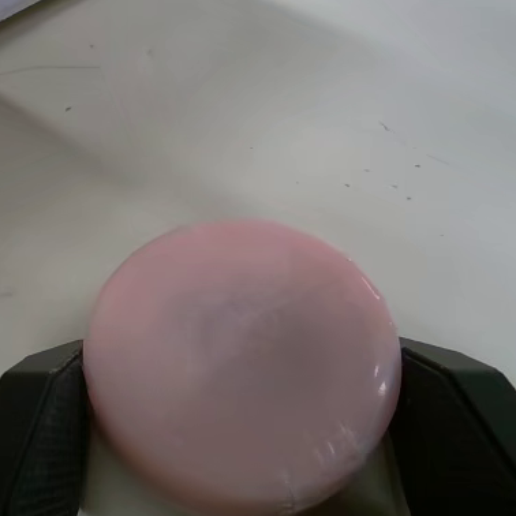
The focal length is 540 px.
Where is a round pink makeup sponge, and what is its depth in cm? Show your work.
Pixel: (240, 369)
Endpoints: (118, 269), (365, 458)
Size in pixels = √((365 − 118)² + (458 − 269)²) = 311 px
Real size ≈ 4.9 cm
Depth = focal length × real size ÷ size in pixels = 540 × 4.9 ÷ 311 = 8.5 cm
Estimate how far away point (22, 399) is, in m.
0.07
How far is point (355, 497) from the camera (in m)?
0.09
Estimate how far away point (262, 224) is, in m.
0.09
